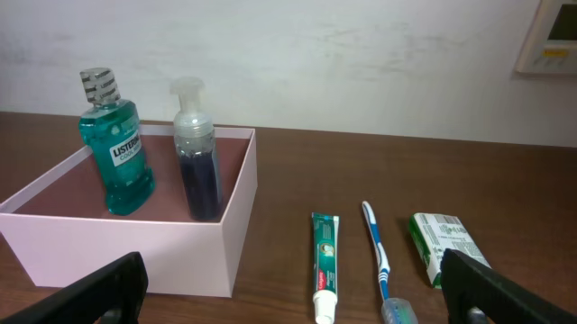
Please say distance from gripper finger tip until the toothpaste at pixel [325, 223]. [cm] Digits only. -> 26.6
